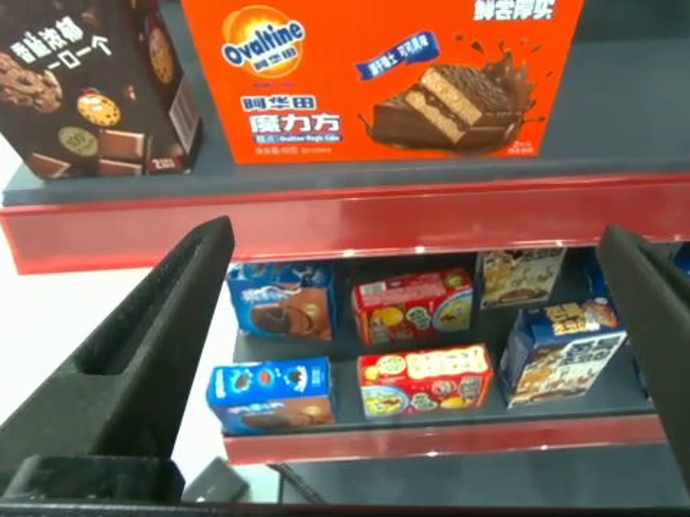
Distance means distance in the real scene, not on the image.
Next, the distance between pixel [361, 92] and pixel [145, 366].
18 cm
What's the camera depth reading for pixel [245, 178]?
27 cm
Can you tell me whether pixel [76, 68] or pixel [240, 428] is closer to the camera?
Pixel [76, 68]
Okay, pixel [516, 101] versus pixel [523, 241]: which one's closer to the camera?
Pixel [516, 101]
